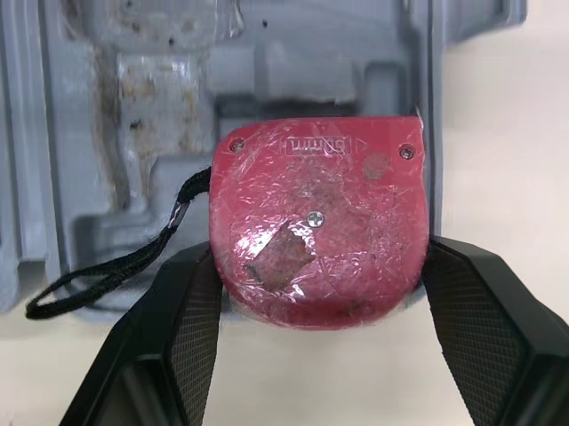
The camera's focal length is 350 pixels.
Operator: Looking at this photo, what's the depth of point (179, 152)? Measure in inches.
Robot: 4.6
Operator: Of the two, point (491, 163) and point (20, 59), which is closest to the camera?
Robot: point (20, 59)
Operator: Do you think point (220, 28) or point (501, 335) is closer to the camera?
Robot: point (501, 335)
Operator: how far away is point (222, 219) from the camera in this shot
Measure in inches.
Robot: 3.6
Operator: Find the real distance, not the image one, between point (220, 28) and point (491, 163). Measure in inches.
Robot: 4.3
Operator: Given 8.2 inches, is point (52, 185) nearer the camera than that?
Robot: yes
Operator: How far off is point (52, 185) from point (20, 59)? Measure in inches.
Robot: 1.5
